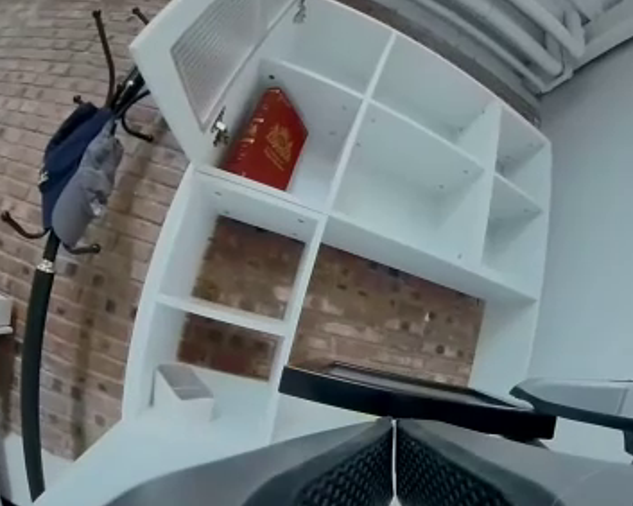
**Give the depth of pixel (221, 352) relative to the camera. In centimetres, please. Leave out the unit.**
80.2

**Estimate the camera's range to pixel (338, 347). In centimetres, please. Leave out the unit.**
86.4

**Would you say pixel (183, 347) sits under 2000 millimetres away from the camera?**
yes

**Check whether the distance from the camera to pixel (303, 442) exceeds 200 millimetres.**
no

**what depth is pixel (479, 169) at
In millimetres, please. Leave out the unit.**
727

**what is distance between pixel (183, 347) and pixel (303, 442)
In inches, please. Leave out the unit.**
32.8

